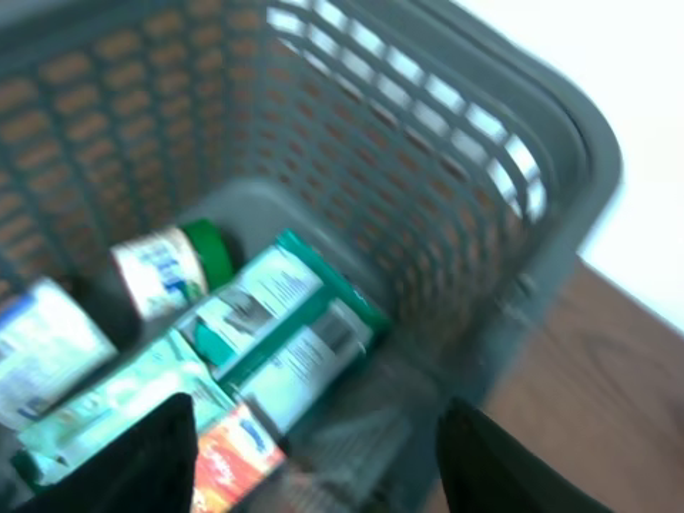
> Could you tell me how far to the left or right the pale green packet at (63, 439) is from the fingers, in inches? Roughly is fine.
7 to the left
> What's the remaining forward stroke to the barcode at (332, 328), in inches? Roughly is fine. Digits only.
11
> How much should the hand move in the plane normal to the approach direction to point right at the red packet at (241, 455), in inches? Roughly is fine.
2 to the left, 8 down
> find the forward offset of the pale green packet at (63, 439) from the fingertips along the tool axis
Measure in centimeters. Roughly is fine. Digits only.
17
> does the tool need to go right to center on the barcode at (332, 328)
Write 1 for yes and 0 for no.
1
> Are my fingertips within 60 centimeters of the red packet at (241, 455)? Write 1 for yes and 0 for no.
1
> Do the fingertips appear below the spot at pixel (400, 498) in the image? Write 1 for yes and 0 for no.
0
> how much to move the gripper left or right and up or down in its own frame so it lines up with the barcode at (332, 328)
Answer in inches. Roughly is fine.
1 to the right, 7 down
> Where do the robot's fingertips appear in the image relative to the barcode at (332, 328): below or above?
below
